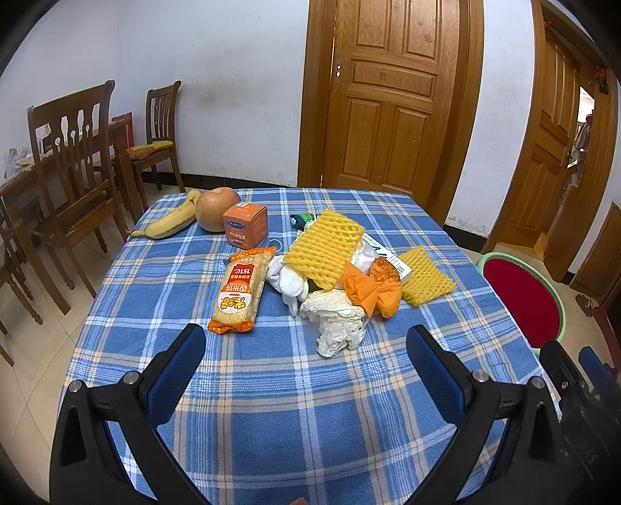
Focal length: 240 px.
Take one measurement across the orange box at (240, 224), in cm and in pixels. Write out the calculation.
Real size ≈ 5.8 cm
Opposite edges: (224, 225), (267, 224)
Apparent size = √((267 - 224)² + (225 - 224)²) = 43 px
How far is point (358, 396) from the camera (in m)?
0.172
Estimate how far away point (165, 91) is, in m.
1.207
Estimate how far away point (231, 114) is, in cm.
131.9
